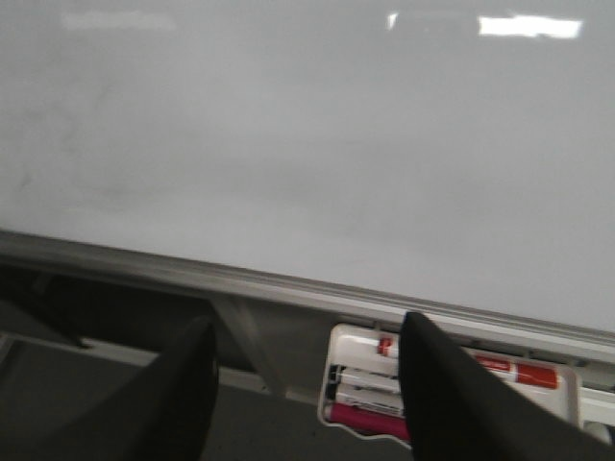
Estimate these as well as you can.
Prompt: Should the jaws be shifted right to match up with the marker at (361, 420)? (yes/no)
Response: yes

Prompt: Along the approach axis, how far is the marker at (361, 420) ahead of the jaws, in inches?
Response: 8.1 in or so.

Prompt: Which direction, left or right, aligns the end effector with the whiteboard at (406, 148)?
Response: Pretty sure it's right.

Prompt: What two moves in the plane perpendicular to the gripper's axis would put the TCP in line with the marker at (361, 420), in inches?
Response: The gripper should go 1.7 in right and 8.6 in down.

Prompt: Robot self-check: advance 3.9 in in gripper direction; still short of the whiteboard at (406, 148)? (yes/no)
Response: yes

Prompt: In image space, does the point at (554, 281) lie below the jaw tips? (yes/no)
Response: No.

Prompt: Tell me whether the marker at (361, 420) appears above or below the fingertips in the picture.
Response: In the picture, the marker at (361, 420) is below the fingertips.

